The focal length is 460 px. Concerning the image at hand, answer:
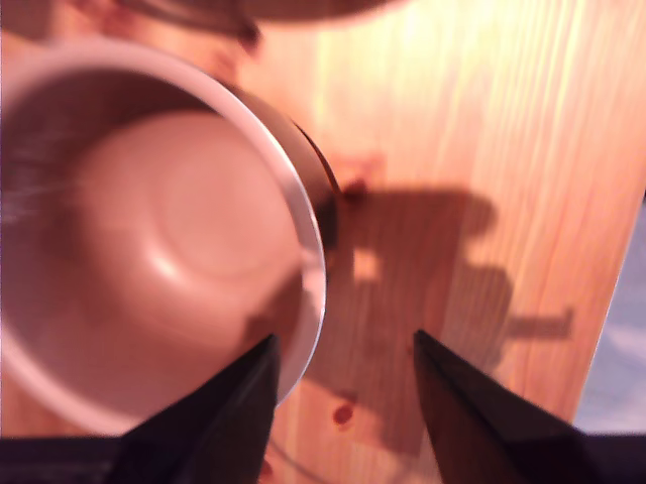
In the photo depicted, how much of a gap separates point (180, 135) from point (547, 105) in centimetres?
20.7

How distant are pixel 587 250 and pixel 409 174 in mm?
108

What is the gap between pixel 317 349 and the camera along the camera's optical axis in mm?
314

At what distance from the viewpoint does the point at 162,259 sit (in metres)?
0.30

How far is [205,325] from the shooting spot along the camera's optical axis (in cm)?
29.6

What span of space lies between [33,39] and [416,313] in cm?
31.2

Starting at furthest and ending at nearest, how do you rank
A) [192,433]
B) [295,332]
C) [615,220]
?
[615,220]
[295,332]
[192,433]

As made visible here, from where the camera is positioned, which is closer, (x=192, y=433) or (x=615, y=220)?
(x=192, y=433)

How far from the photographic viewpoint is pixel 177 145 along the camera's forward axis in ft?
0.91

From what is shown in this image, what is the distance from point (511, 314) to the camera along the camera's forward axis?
0.28m

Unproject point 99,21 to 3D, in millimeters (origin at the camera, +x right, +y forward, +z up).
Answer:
(-144, 292, 140)

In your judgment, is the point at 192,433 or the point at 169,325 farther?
the point at 169,325

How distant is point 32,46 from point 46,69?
0.16 m

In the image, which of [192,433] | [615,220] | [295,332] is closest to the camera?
[192,433]

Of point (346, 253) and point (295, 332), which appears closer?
point (295, 332)

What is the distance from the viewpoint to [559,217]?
25.6 cm

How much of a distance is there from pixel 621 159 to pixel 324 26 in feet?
0.58

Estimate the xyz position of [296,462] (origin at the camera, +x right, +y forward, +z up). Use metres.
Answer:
(-0.023, 0.343, -0.167)

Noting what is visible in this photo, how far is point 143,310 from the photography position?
289 millimetres

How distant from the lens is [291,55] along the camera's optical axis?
0.27 m

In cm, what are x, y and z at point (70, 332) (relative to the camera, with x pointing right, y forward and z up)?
(-14.0, 25.1, -5.0)

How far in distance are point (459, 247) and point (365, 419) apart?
0.14 meters

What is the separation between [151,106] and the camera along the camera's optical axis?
0.24 m
